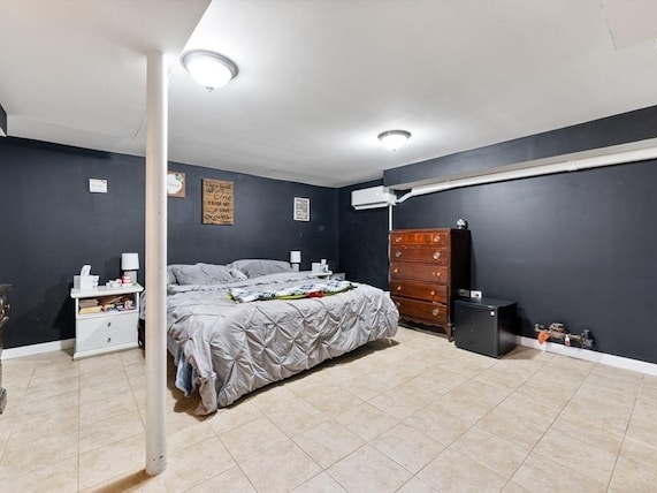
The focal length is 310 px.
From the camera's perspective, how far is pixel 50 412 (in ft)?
7.23

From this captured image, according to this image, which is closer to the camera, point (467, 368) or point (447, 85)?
point (447, 85)

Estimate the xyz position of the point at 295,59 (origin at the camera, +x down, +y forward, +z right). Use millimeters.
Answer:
(-1172, 1951, -209)

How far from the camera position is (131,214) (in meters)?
3.97

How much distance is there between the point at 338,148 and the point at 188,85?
1.88 meters

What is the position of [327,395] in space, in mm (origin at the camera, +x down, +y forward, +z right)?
(1187, 2479, -9)

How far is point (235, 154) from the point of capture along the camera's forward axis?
4.05 metres

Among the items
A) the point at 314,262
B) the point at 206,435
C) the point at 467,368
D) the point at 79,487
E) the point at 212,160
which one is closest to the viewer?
the point at 79,487

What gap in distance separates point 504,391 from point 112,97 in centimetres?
380

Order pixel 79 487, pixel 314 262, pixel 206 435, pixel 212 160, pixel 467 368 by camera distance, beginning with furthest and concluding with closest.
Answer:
pixel 314 262
pixel 212 160
pixel 467 368
pixel 206 435
pixel 79 487

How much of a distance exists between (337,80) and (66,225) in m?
3.46

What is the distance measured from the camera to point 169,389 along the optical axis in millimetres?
2577

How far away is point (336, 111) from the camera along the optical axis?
108 inches

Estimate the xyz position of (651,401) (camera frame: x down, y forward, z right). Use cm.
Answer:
(119, 238, 250)

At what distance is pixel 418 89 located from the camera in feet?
7.67

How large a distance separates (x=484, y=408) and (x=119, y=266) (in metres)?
4.20

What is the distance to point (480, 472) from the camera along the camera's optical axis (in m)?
1.66

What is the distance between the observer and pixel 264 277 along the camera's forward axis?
4.40 m

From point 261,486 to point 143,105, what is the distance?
268 cm

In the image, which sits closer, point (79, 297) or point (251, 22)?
point (251, 22)

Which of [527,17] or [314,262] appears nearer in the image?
[527,17]

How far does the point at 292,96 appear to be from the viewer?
2446 mm

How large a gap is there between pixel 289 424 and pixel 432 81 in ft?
8.48
